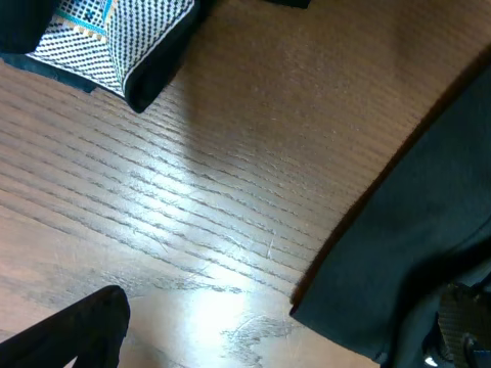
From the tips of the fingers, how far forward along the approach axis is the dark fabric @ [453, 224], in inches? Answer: 3.3 inches
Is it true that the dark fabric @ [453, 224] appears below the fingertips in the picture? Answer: no
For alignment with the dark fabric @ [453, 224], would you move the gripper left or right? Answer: right
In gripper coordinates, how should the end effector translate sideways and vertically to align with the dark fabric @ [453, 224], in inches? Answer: right by 3.7 inches; down by 1.1 inches
